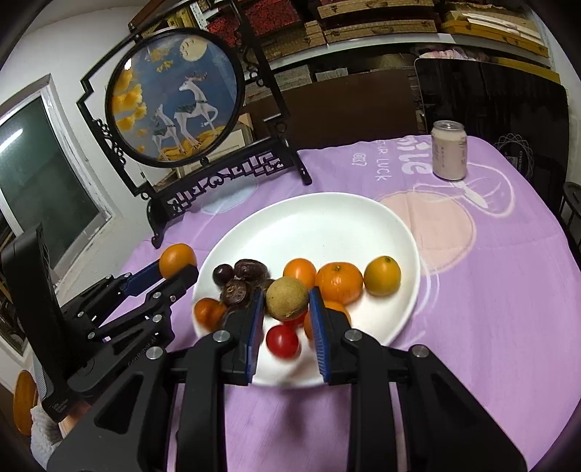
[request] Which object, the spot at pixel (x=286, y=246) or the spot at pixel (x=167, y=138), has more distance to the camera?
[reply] The spot at pixel (x=167, y=138)
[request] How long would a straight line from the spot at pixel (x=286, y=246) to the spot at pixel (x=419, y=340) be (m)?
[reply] 0.205 meters
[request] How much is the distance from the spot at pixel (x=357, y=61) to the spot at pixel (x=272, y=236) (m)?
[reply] 1.018 meters
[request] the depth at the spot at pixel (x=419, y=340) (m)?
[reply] 0.158 meters
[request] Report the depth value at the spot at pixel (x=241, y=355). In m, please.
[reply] 0.072 meters
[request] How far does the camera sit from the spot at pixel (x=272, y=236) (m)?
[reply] 0.324 meters
